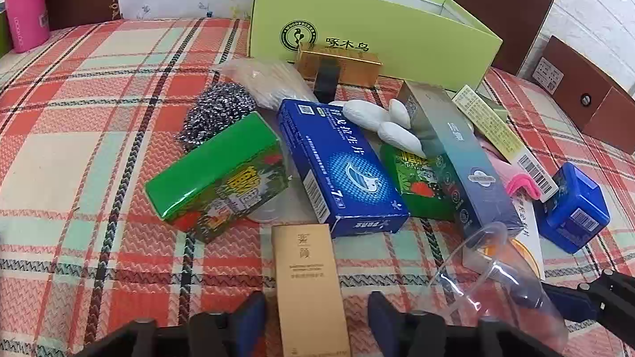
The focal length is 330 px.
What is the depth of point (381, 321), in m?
0.115
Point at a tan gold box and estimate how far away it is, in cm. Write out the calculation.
Position in the image: (311, 300)
Edges: (276, 304), (342, 297)
Apparent span = √((342 − 276)² + (304 − 297)²) = 66 px
True span ≈ 2.9 cm
Distance = focal length × true span ÷ apparent span = 330 × 2.9 ÷ 66 = 14.5 cm
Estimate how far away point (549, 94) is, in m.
0.481
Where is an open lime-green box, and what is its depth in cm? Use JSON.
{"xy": [365, 25], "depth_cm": 28.2}
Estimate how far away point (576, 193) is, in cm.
20.9
